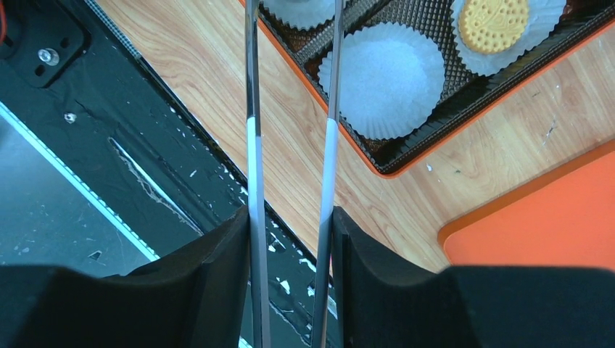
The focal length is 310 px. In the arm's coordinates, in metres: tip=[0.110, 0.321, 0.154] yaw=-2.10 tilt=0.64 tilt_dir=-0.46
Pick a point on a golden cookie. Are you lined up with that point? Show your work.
Golden cookie: at (492, 18)
Spot straight below the gripper: (306, 159)
Offset right in the image: about 0.137 m
Offset up in the image: about 0.113 m
Image right, in the arm's axes = (cos(yaw), sin(yaw)) = (cos(-2.10), sin(-2.10)) = (-0.505, -0.863)
Image up, in the arm's axes = (-sin(yaw), cos(yaw)) = (0.863, -0.505)
Move = offset right * image right + offset up * image up = 0.137 * (-0.505, -0.863) + 0.113 * (0.863, -0.505) = (0.028, -0.175) m
Target = tip + move = (0.110, 0.321) + (0.028, -0.175) = (0.138, 0.146) m
Length of the move = sqrt(0.028^2 + (-0.175)^2) = 0.177 m
Lined up (within 0.02 m)? 0.177 >= 0.02, so no
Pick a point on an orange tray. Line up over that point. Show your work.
Orange tray: at (545, 226)
Spot straight below the gripper: (306, 159)
Offset right in the image: about 0.223 m
Offset up in the image: about -0.061 m
Image right, in the arm's axes = (cos(yaw), sin(yaw)) = (cos(-2.10), sin(-2.10)) = (-0.505, -0.863)
Image up, in the arm's axes = (-sin(yaw), cos(yaw)) = (0.863, -0.505)
Move = offset right * image right + offset up * image up = 0.223 * (-0.505, -0.863) + (-0.061) * (0.863, -0.505) = (-0.165, -0.162) m
Target = tip + move = (0.110, 0.321) + (-0.165, -0.162) = (-0.055, 0.159) m
Length of the move = sqrt((-0.165)^2 + (-0.162)^2) = 0.231 m
Lined up before moving (within 0.02 m)? 0.231 >= 0.02, so no
